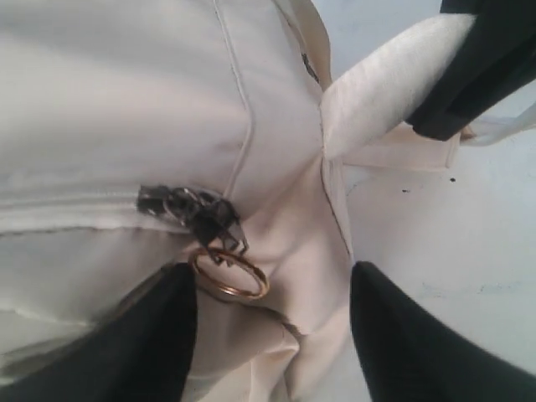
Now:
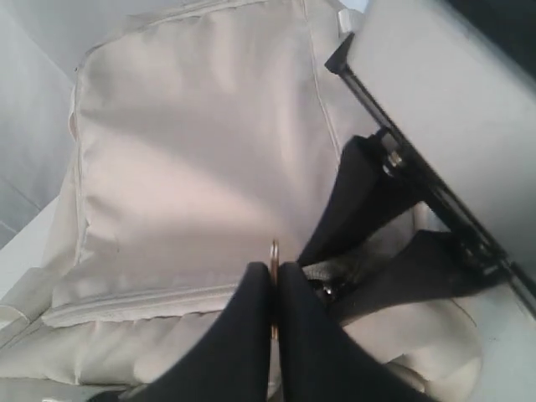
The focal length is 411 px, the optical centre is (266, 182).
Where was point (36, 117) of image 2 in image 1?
out of view
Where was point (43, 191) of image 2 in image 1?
out of view
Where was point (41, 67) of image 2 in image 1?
out of view
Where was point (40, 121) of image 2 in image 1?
out of view
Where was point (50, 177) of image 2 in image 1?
out of view
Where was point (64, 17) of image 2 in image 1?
out of view
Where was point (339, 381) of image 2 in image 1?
on the gripper
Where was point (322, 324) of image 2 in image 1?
on the gripper
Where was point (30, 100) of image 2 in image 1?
out of view
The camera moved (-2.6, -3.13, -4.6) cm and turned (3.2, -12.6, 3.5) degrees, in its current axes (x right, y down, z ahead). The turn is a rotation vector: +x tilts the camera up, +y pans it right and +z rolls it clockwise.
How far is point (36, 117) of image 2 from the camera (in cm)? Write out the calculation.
Same point in image 1: out of view, so can't triangulate
Estimated depth ~ 61.8 cm
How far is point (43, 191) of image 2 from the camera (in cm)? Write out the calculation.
Same point in image 1: out of view, so can't triangulate
Estimated depth ~ 68.0 cm
